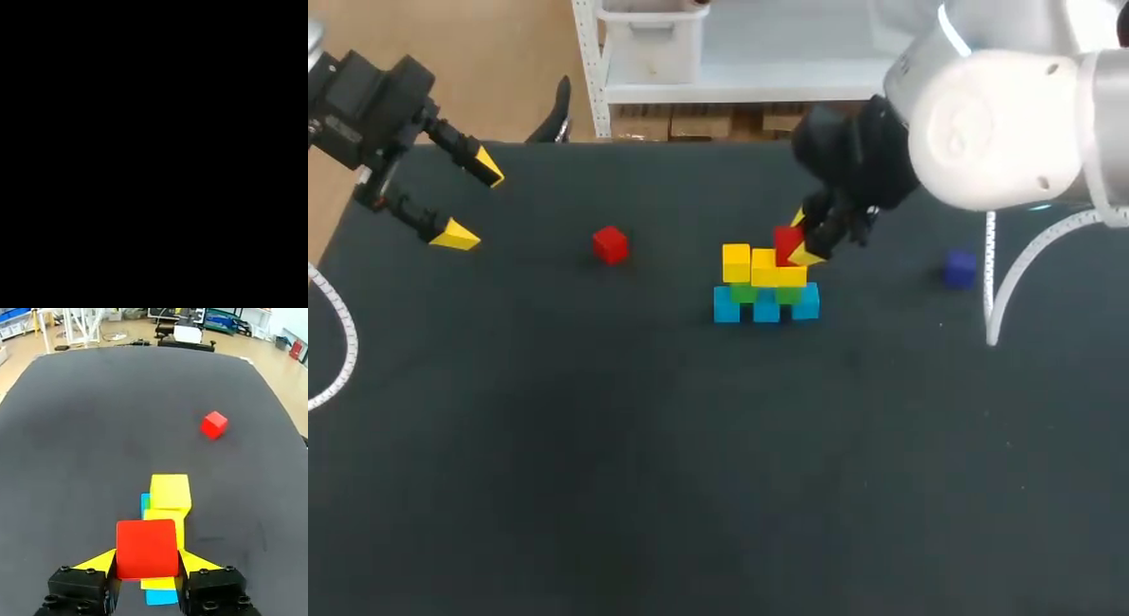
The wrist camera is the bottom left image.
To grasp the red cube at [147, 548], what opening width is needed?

~3.3 centimeters

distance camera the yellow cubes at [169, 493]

~15.6 centimeters

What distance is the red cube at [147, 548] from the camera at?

~10.0 centimeters

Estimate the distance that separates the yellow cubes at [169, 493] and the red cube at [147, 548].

~6.3 centimeters

